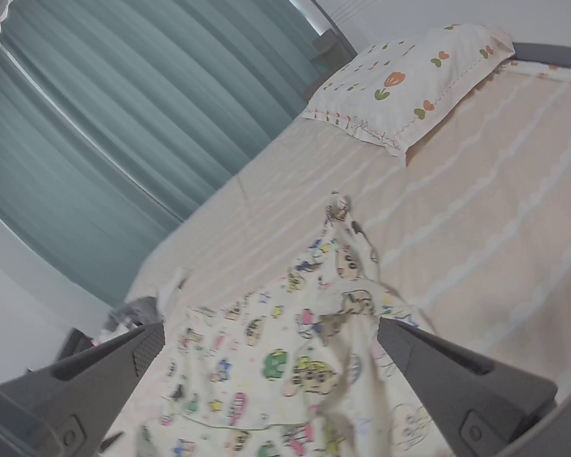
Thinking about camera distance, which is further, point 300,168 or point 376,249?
point 300,168

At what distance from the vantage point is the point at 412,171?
35.6cm

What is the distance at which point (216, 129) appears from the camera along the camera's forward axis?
1.394 metres

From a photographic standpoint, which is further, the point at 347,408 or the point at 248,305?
the point at 248,305

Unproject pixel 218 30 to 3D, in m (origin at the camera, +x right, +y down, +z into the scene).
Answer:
(-0.393, -1.214, 1.057)

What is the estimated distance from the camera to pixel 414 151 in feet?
1.237

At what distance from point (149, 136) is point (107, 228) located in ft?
3.136

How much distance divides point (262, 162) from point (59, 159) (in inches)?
67.68

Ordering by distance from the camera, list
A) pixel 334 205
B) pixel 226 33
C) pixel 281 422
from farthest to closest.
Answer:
pixel 226 33
pixel 334 205
pixel 281 422

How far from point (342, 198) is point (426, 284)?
222 millimetres

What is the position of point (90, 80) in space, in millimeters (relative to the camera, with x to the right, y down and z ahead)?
(-1319, -1000, 1014)

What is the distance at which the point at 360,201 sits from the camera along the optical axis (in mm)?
403

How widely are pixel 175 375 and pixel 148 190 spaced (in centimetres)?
152.1

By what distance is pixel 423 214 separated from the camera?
29.4cm

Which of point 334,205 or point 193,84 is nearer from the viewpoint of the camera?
point 334,205

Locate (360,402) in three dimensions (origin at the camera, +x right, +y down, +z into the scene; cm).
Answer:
(7.7, 17.4, 19.3)

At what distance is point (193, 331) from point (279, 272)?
24.5 cm

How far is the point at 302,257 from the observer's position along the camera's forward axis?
1.214ft

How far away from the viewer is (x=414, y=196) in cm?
32.4

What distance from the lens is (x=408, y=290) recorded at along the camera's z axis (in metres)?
0.248

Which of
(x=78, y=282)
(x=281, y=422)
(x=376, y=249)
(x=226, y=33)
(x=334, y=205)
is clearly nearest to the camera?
(x=281, y=422)

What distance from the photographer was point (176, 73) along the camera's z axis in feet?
3.775

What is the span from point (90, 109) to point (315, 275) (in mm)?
1840
